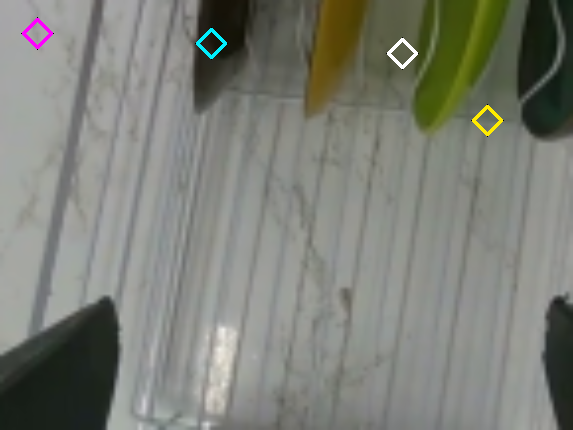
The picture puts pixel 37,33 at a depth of 499mm.
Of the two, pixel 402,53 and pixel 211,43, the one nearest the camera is pixel 211,43.
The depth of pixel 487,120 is 423mm.
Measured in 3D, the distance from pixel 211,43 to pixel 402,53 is 152mm.
